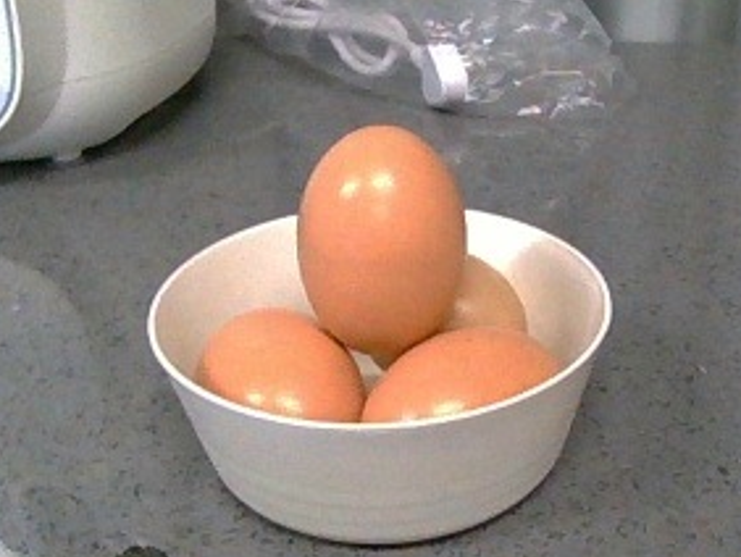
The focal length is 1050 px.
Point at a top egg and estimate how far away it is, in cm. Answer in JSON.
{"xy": [382, 216], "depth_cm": 25.1}
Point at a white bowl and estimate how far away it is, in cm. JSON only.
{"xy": [400, 479], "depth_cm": 23.4}
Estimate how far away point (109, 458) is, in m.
0.287
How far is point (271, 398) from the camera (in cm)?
24.7
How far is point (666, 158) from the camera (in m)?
0.495
